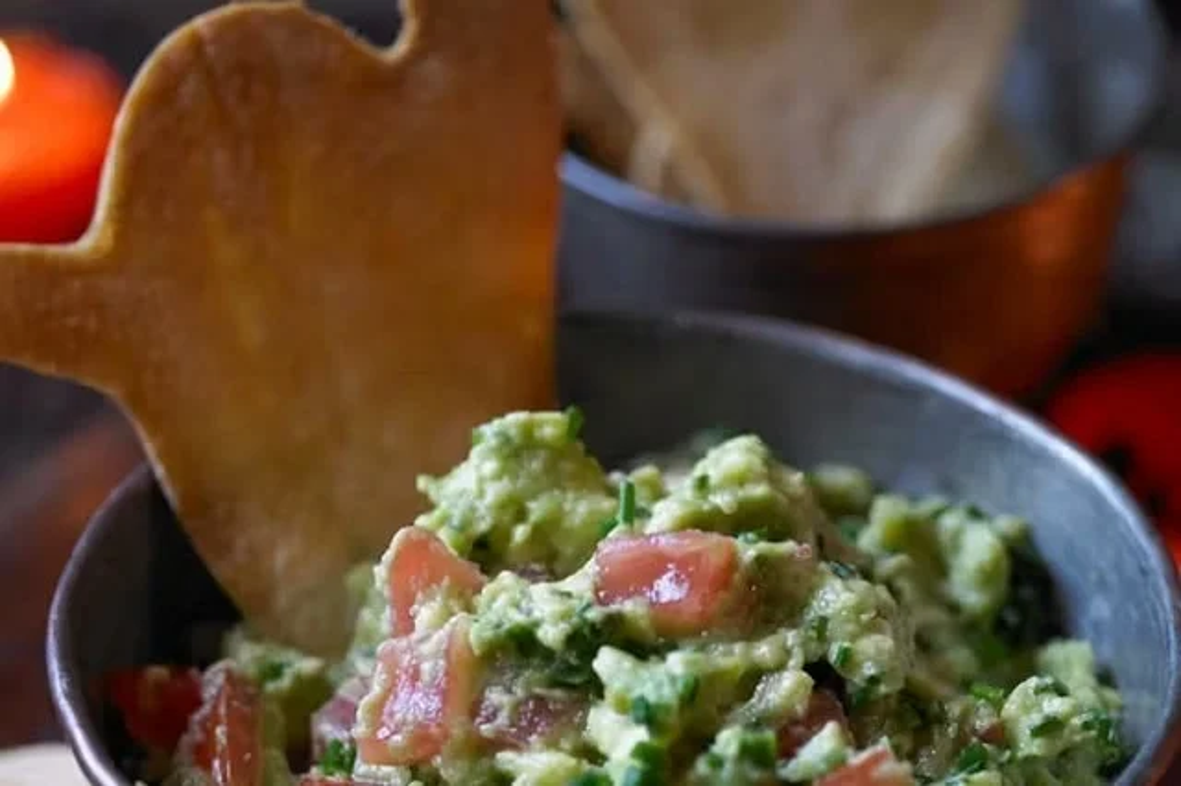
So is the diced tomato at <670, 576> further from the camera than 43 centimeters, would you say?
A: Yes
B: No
B
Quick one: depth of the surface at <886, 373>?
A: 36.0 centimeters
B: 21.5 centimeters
A
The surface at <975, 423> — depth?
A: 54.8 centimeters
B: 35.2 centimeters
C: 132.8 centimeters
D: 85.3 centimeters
B
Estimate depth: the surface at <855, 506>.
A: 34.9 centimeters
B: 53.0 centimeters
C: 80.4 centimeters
A
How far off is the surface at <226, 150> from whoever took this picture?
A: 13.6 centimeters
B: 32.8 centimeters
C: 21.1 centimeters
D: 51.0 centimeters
B
